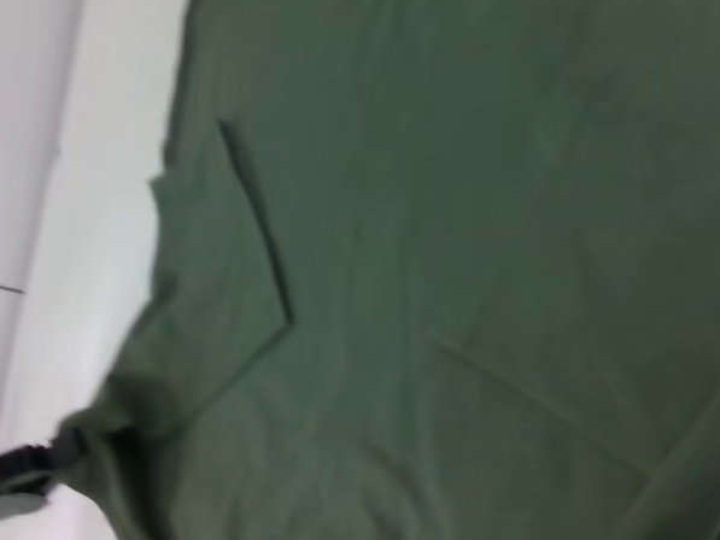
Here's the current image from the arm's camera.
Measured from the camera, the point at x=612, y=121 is 28.0 centimeters away.
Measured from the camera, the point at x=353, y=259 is 38.6 centimeters away.
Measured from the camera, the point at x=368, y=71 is 41.2 centimeters away.
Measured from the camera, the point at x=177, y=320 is 51.7 centimeters away.
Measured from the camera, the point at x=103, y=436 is 52.6 centimeters away.
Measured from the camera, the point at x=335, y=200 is 41.0 centimeters away.
